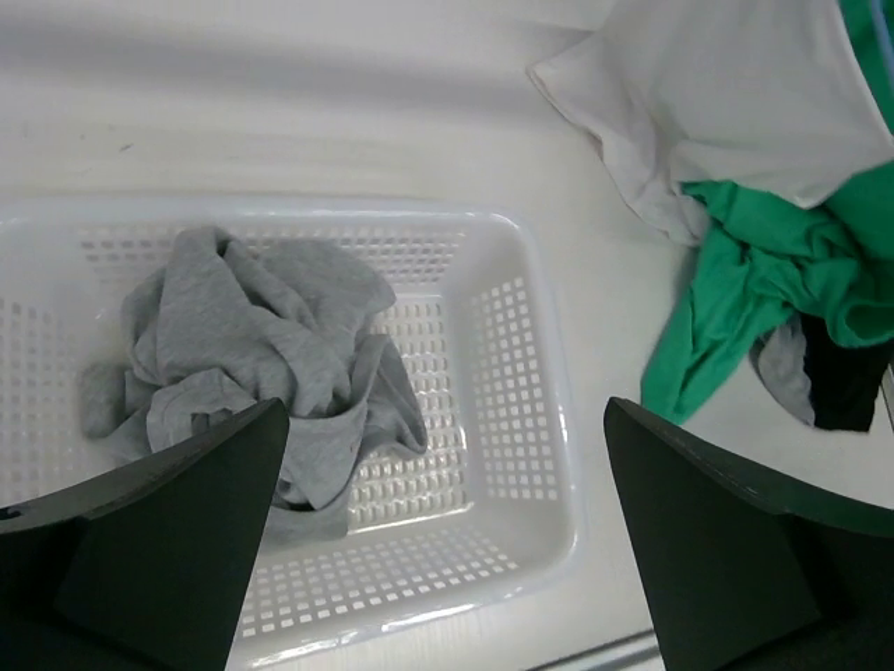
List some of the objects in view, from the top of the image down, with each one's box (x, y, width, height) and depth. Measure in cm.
- white cloth: [531, 0, 363, 242], 42.0 cm
- green cloth: [641, 1, 253, 423], 56.3 cm
- white plastic basket: [0, 196, 584, 472], 43.3 cm
- gray cloth: [80, 228, 346, 314], 30.1 cm
- gray cloth: [754, 315, 62, 111], 59.6 cm
- black cloth: [800, 315, 94, 117], 60.2 cm

